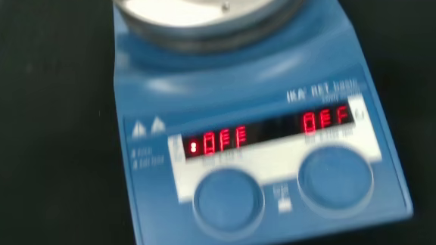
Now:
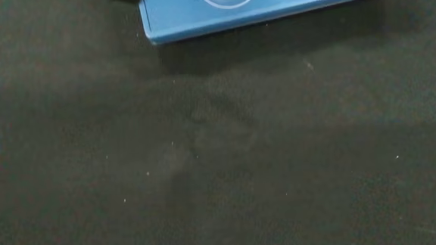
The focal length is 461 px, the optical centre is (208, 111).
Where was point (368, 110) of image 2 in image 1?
out of view
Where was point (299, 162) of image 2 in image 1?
out of view
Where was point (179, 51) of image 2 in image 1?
out of view
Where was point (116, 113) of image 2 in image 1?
out of view
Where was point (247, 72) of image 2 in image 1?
out of view
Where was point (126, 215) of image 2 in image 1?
out of view
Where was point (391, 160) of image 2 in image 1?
out of view
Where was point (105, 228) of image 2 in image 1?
out of view
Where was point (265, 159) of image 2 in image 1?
out of view
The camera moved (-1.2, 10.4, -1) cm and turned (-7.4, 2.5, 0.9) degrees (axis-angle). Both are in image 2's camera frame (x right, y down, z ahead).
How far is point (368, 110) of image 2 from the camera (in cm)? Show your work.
Same point in image 1: out of view, so can't triangulate
Depth by eye ≈ 27.6 cm
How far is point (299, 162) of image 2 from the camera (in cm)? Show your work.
Same point in image 1: out of view, so can't triangulate
Depth by eye ≈ 26.5 cm
